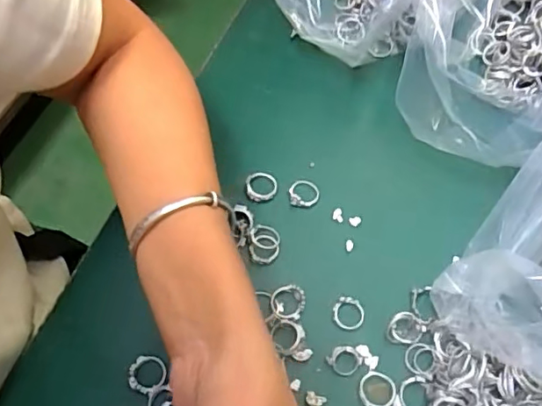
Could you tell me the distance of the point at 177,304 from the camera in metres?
0.27

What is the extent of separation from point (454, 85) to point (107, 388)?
0.32 meters

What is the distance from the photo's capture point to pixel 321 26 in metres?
0.44

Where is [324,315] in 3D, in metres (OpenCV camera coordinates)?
(0.034, 0.072, 0.361)

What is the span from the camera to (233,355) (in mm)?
238

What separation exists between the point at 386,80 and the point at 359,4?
0.07m

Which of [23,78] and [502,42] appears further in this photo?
[502,42]

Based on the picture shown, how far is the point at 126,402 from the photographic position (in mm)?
336

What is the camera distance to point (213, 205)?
28.7 cm

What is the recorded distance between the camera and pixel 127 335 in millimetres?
348

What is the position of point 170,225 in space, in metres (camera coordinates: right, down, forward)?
(-0.050, 0.011, 0.278)

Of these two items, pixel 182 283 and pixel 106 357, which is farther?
pixel 106 357

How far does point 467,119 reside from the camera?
1.354ft

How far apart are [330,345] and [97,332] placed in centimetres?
14.6

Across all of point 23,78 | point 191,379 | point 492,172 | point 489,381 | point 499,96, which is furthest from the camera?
point 499,96

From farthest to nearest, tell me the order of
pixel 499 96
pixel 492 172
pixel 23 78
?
pixel 499 96
pixel 492 172
pixel 23 78

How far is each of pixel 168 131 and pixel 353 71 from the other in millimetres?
202

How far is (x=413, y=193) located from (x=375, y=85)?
101 mm

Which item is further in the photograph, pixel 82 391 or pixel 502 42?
pixel 502 42

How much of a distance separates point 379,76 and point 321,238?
0.15m

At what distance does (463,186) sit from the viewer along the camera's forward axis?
1.275 ft

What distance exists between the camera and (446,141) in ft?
1.33

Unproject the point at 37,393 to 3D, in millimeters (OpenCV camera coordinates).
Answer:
(-139, 113, 331)
